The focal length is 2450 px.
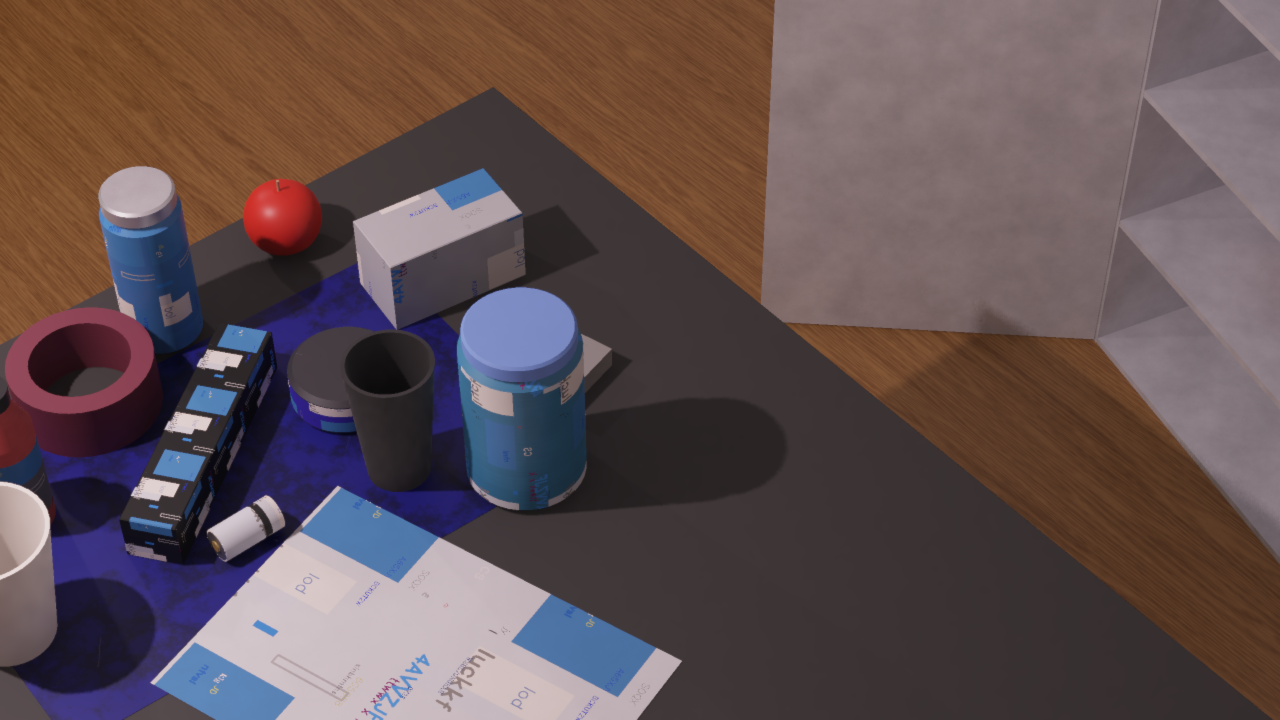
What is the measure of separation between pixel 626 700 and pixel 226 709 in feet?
0.889

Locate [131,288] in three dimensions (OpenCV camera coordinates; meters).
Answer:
(-0.381, -0.054, 1.835)

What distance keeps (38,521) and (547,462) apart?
13.90 inches

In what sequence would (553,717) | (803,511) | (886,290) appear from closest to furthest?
(553,717) < (803,511) < (886,290)

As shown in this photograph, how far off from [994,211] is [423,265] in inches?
43.47

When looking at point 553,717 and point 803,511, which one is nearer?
point 553,717

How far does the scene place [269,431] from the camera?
1.835 metres

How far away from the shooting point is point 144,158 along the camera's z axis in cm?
318.8

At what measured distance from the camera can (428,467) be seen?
179.5cm

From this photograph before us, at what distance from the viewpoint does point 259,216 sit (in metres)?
1.929

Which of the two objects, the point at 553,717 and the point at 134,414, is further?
the point at 134,414

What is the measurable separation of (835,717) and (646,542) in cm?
19.9

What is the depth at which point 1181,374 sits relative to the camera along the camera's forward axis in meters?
2.903

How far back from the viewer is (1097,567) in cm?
271.2

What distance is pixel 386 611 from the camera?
5.632ft

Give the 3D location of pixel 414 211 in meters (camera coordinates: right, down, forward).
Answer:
(-0.175, -0.115, 1.901)

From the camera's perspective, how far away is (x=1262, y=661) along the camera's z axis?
2622mm
